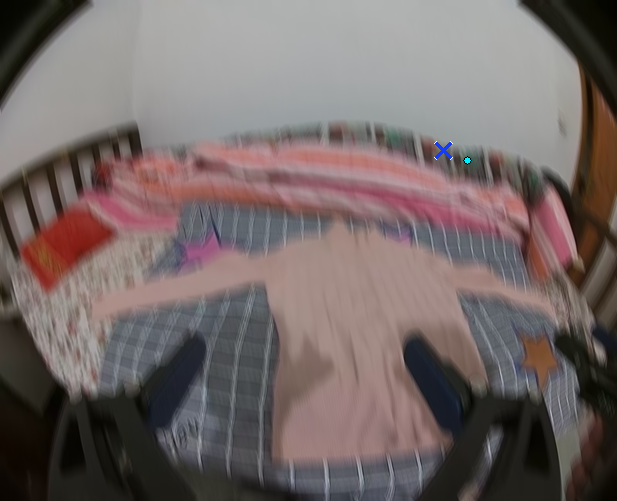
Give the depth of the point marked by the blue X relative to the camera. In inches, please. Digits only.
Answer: 24.6
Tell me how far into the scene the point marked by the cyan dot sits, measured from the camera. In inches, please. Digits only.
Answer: 23.2
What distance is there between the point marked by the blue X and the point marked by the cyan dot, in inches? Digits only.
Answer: 3.5
